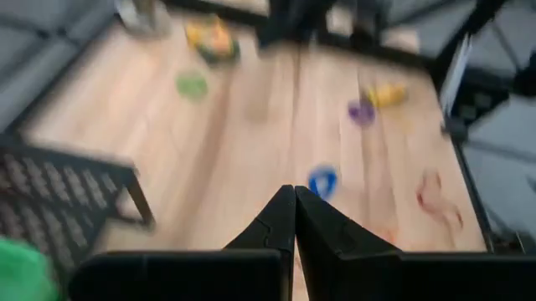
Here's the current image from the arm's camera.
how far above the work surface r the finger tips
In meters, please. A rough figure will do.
About 0.27 m

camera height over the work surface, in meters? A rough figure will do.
About 0.37 m

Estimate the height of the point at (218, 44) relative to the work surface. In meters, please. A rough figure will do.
About 0.03 m

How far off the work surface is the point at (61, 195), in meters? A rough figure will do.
About 0.14 m

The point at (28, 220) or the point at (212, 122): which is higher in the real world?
The point at (28, 220)

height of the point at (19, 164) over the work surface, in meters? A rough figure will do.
About 0.14 m

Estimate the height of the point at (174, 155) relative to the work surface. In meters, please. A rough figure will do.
About 0.00 m

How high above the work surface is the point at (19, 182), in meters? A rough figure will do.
About 0.14 m

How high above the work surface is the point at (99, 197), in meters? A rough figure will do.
About 0.14 m

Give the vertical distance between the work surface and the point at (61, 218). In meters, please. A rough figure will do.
About 0.14 m

